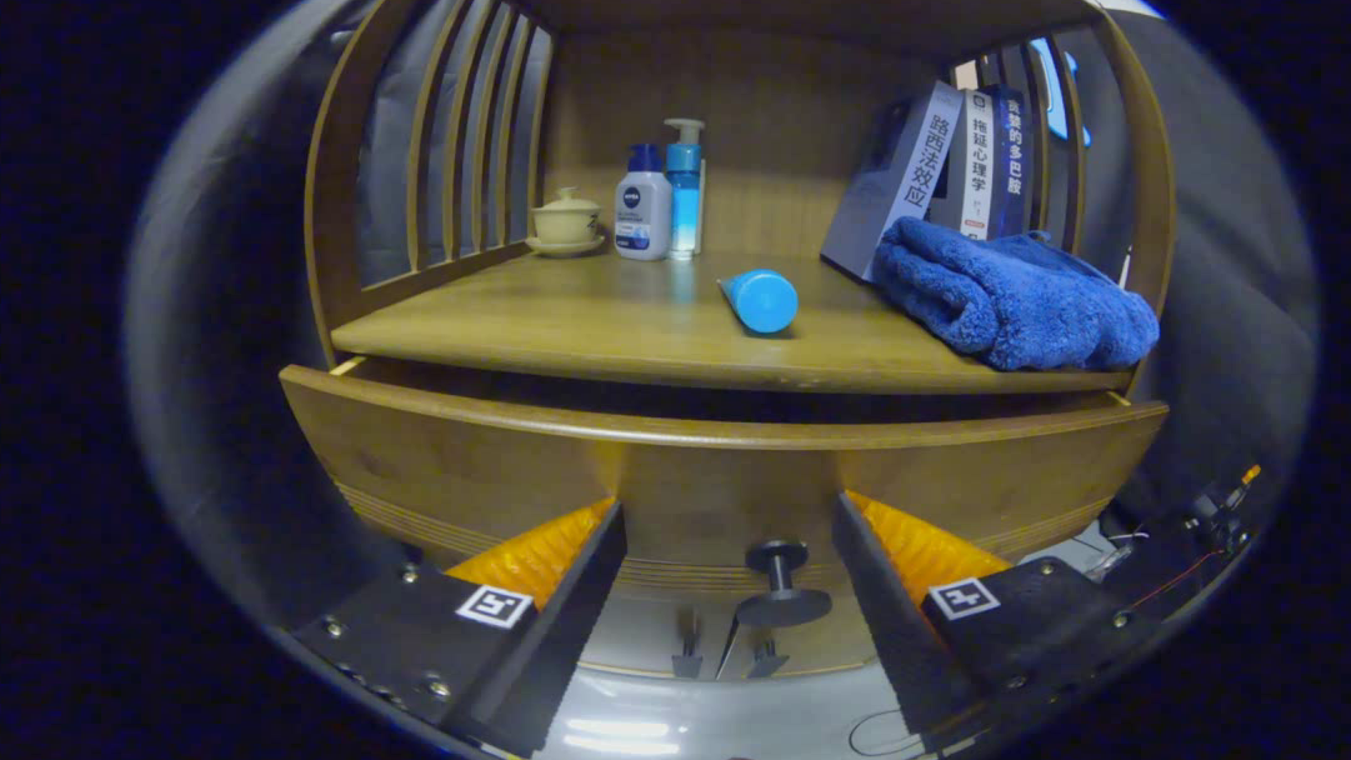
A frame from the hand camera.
[request] Relative to the drawer located at (722, 466), is the folded blue towel located at (1016, 303) up or down in the image?
[reply] Up
[request] Is the blue tube slimmer than 60mm? True or false?
[reply] True
[request] From the camera's view, does the lidded cup sit to the right or to the left of the folded blue towel located at (1016, 303)?
[reply] Left
[request] The blue tube stays put while the drawer located at (722, 466) is moved to it. Is that move closer to the camera or farther from the camera?
[reply] Farther
[request] In the camera view, which way is the blue tube from the folded blue towel located at (1016, 303): left or right?
[reply] Left
